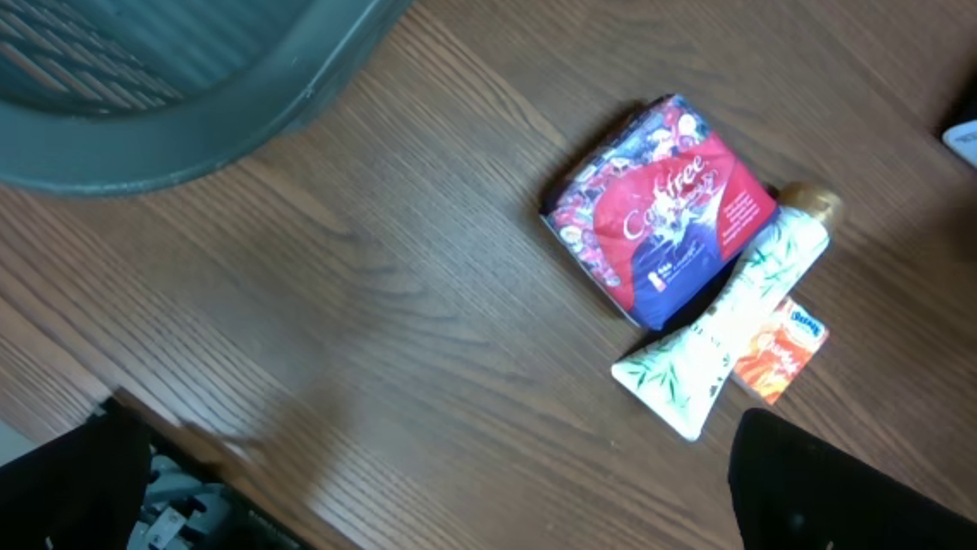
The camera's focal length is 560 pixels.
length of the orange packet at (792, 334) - 2.9 inches
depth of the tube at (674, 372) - 15.9 inches
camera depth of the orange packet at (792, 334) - 16.7 inches
